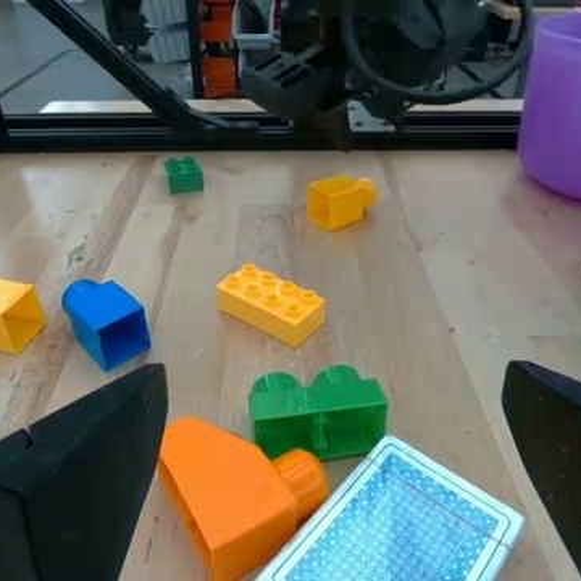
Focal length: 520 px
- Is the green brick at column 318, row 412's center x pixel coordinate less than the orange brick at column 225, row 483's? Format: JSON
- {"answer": "no"}
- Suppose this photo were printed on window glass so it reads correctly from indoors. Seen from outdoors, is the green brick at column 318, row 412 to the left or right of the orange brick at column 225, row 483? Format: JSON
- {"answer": "left"}
